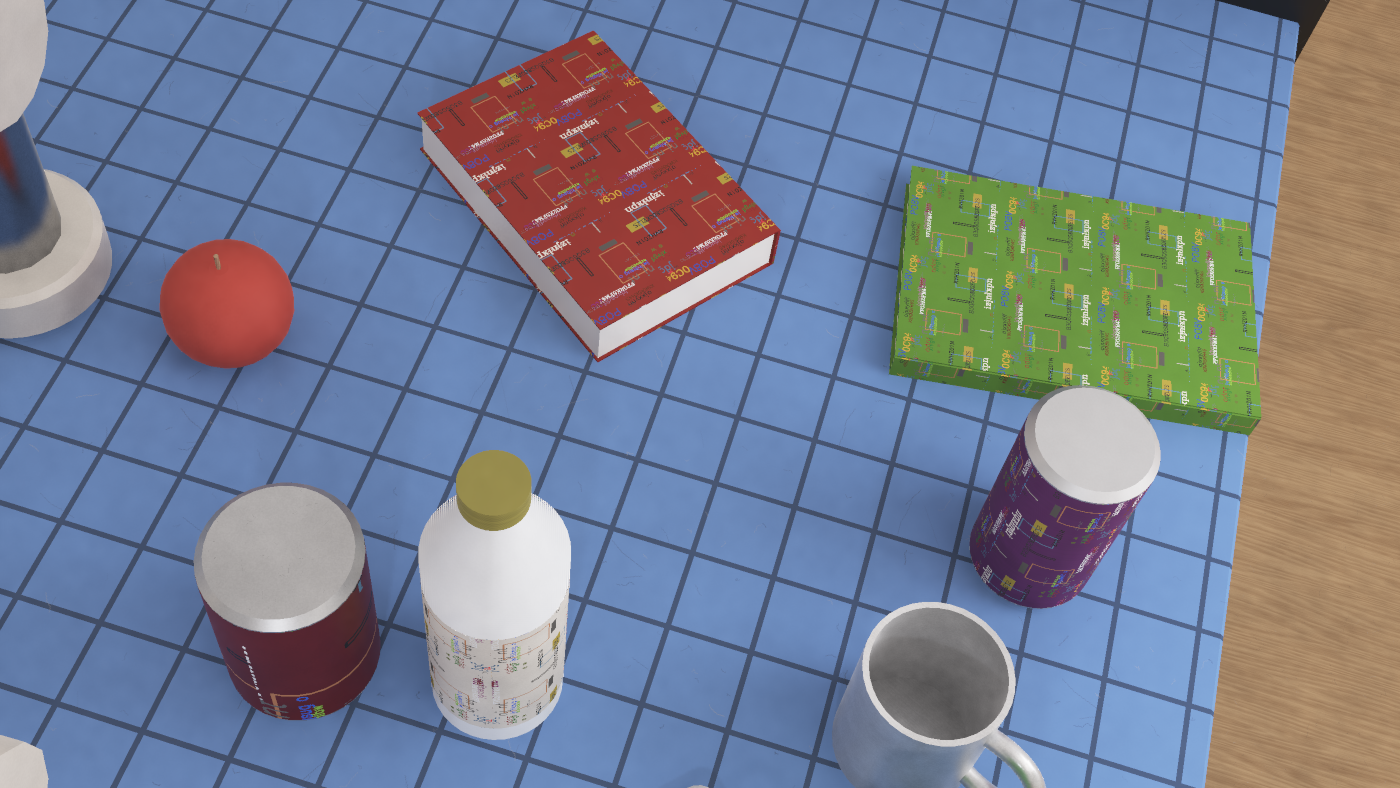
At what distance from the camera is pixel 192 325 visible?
33.81 inches

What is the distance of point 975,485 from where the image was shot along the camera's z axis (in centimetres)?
91.0

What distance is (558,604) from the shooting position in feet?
2.347

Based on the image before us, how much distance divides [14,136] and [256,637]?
0.296m

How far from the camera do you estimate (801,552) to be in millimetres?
877

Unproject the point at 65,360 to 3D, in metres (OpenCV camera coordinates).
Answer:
(-0.344, -0.018, 0.898)

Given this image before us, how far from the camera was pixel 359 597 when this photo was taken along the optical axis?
74.0 cm

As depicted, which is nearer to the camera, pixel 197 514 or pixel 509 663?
pixel 509 663

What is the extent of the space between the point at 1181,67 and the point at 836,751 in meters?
0.549

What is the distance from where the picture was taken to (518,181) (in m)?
0.953

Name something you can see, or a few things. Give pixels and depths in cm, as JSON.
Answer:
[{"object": "bottle", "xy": [495, 599], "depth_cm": 68.5}]

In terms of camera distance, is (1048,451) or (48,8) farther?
(48,8)

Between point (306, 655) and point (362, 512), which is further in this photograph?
point (362, 512)

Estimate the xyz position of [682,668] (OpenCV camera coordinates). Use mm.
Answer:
(-9, 138, 835)

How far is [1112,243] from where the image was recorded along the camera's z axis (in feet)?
3.246

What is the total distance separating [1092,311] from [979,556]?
0.181 meters

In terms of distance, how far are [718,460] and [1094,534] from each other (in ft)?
0.690

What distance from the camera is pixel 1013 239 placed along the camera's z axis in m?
0.984
